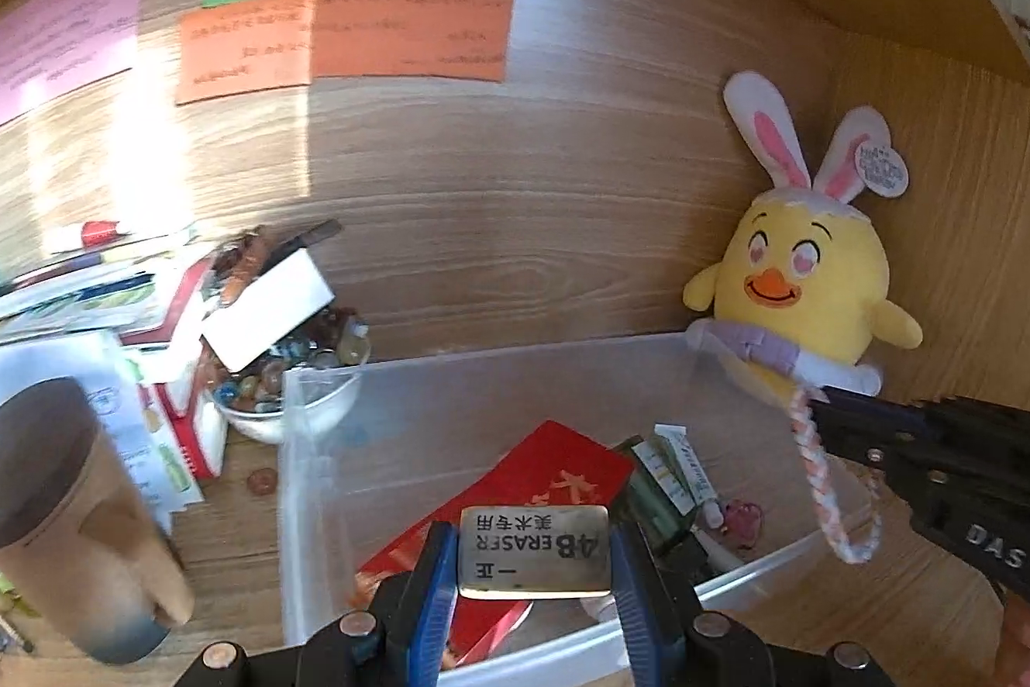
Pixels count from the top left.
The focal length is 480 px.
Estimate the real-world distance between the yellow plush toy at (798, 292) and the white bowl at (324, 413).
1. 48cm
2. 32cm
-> 2
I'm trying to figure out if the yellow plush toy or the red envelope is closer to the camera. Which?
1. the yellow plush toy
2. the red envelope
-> 2
